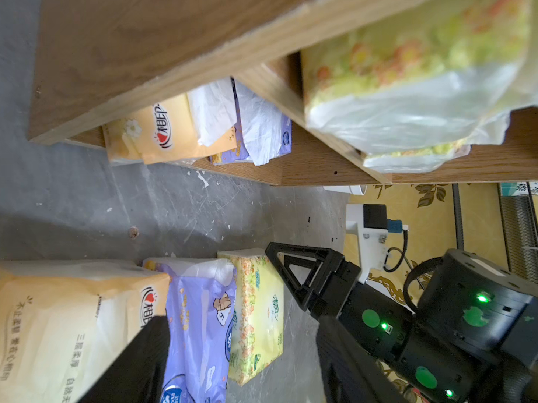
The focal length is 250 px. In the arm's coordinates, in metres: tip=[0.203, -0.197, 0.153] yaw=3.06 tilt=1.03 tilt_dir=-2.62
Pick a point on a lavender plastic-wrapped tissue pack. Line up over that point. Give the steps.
Lavender plastic-wrapped tissue pack: at (201, 286)
Going straight down, the gripper lands at: (110, 280)
Error right in the picture ≈ 0.078 m
Error up in the picture ≈ -0.024 m
Picture right, in the arm's axes = (cos(yaw), sin(yaw)) = (cos(3.06), sin(3.06)) = (-0.997, 0.082)
Picture up, in the arm's axes = (-sin(yaw), cos(yaw)) = (-0.082, -0.997)
Move = error right × picture right + error up × picture up = 0.078 × (-0.997, 0.082) + (-0.024) × (-0.082, -0.997) = (-0.076, 0.030) m
New position = tip + move = (0.203, -0.197) + (-0.076, 0.030) = (0.127, -0.167) m
Length of the move = √((-0.076)² + 0.030²) = 0.082 m
Lined up before the move (within 0.02 m)? 0.082 ≥ 0.02, so no
